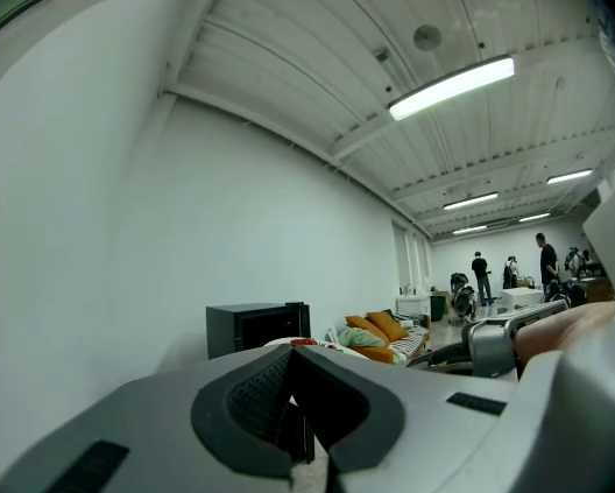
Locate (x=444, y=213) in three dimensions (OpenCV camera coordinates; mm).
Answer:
(3646, -906, 4117)

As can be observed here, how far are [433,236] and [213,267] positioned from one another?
265.94 inches

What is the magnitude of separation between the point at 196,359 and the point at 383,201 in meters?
3.89

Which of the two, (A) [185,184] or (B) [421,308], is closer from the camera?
(A) [185,184]

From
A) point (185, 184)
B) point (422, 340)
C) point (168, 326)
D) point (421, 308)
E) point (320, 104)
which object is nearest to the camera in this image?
point (168, 326)

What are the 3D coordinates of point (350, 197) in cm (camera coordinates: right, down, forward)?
(63.1, -72.5, 256.2)

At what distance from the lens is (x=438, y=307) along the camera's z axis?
3604mm

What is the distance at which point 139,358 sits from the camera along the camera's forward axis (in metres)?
0.66

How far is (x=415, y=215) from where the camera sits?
4.58 metres

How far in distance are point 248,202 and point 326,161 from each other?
138.2 cm

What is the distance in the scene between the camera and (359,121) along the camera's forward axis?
179.1 centimetres

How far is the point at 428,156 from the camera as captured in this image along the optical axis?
7.630 feet

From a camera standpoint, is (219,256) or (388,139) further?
(388,139)

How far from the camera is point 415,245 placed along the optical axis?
462.5 cm

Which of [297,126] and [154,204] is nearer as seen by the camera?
[154,204]

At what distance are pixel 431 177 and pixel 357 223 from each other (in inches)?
72.96

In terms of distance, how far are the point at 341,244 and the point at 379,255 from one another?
1077 millimetres

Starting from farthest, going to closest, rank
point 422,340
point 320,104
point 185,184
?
point 422,340 > point 320,104 > point 185,184

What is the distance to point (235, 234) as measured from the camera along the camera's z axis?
126.5 cm

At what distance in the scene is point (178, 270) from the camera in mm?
944

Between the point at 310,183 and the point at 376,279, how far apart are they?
1775 mm

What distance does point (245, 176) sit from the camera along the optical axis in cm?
141.9

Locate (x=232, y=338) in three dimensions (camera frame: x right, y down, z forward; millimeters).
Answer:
(-296, 367, 607)
